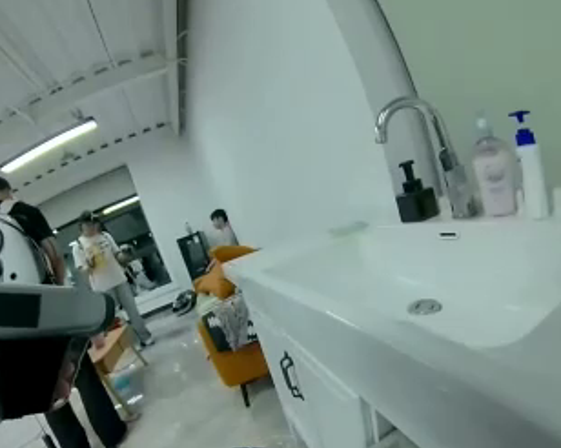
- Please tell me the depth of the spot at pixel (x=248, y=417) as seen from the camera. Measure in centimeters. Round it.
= 111
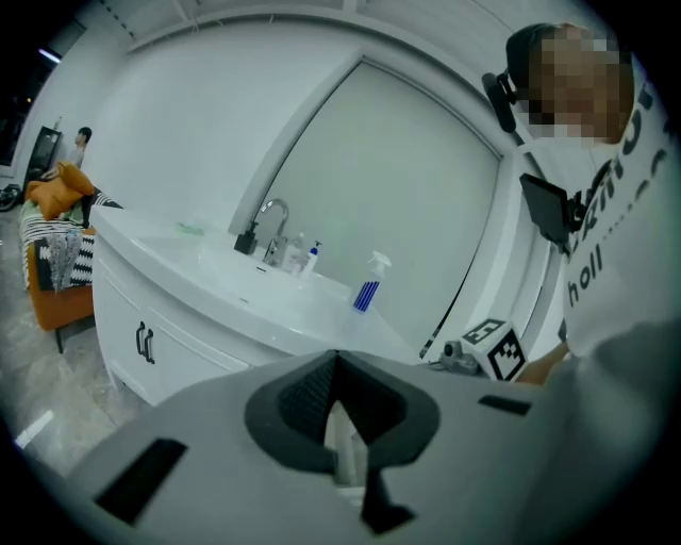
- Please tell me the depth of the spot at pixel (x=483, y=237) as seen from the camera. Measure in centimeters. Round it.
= 103
